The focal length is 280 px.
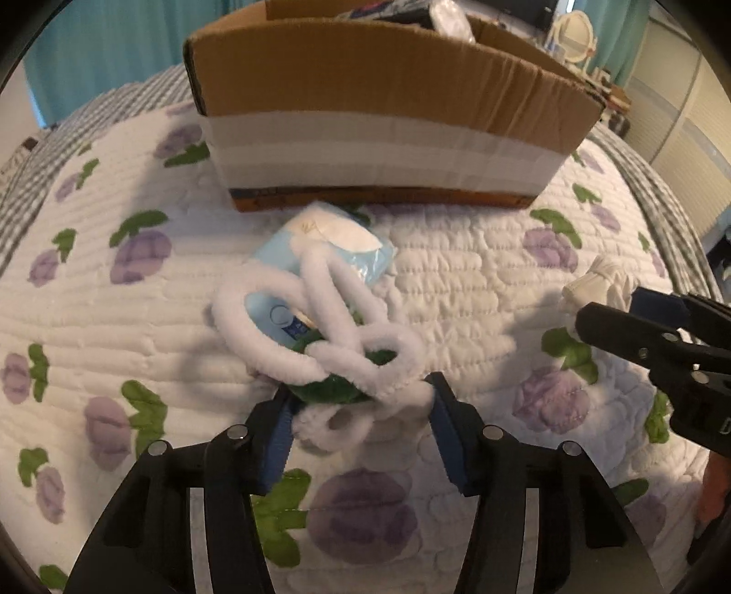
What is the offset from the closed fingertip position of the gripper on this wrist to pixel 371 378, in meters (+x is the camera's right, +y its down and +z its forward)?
(0.003, -0.012, -0.042)

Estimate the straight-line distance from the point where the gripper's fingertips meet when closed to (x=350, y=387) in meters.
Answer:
0.040

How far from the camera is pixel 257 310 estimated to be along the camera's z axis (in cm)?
10.9

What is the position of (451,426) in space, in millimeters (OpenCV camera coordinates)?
(29, 38, 82)

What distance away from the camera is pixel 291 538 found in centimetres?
8.5

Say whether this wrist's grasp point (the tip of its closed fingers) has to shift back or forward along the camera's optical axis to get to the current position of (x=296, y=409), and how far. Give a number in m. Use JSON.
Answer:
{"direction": "back", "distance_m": 0.033}

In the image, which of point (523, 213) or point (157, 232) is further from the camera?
point (523, 213)

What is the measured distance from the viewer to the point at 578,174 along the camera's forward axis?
0.691ft

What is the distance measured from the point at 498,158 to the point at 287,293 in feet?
0.425

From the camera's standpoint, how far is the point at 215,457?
0.063m

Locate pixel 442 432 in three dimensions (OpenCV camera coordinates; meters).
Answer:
(0.028, 0.043, 0.089)

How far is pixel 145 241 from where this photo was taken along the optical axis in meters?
0.135

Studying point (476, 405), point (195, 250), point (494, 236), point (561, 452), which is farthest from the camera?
point (494, 236)

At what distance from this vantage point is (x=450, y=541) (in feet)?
0.286

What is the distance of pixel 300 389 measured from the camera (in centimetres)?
9.0

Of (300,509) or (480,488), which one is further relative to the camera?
(300,509)

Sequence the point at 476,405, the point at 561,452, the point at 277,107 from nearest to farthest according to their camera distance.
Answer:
1. the point at 561,452
2. the point at 277,107
3. the point at 476,405

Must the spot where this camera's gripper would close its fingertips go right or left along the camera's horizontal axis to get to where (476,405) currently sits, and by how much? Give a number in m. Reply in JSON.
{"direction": "right", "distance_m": 0.052}

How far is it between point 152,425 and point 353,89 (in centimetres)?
17.4

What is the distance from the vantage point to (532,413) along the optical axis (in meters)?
0.111

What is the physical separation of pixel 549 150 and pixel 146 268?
24.5 cm

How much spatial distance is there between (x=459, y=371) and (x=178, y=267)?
0.511 feet

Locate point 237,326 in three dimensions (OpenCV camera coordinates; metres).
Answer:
(-0.035, 0.005, 0.072)

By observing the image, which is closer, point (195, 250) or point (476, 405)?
point (476, 405)

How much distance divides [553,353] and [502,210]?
0.343ft

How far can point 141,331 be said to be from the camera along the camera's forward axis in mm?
116

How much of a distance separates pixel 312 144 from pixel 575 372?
0.582ft
